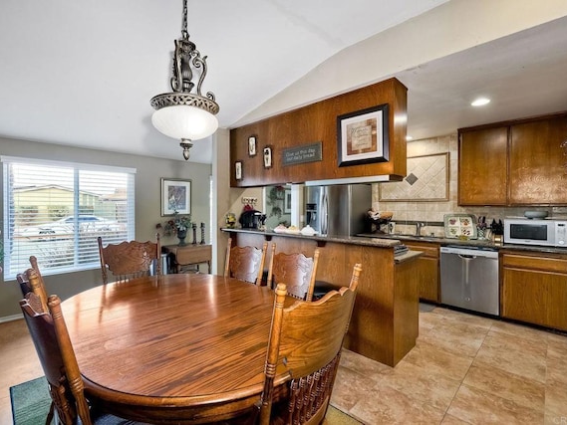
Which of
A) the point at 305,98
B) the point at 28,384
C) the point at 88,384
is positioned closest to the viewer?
the point at 88,384

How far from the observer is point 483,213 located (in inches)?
160

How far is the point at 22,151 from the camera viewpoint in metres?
3.27

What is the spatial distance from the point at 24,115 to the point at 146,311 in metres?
2.72

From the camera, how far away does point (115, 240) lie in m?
4.06

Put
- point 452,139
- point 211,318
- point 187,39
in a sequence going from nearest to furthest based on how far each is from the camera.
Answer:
point 211,318
point 187,39
point 452,139

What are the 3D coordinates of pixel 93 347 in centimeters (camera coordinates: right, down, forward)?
(-75, 53, 109)

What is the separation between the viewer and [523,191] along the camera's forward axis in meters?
3.56

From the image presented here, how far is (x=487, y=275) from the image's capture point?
11.5ft

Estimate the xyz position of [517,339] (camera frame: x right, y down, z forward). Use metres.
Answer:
(2.32, 1.27, 2.99)

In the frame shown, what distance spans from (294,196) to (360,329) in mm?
3220

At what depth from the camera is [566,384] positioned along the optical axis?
2227 mm

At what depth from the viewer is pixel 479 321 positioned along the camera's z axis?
136 inches

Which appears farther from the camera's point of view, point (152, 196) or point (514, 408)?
point (152, 196)

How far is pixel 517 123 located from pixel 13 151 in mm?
5962

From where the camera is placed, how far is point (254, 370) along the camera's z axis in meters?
0.97

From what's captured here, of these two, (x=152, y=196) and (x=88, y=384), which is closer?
(x=88, y=384)

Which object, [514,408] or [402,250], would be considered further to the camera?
[402,250]

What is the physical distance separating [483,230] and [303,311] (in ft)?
13.5

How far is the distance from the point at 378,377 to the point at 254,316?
1.42 m

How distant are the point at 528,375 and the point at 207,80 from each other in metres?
3.68

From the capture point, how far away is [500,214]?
3.95m

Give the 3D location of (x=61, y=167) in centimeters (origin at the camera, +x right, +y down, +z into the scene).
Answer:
(-288, -58, 358)
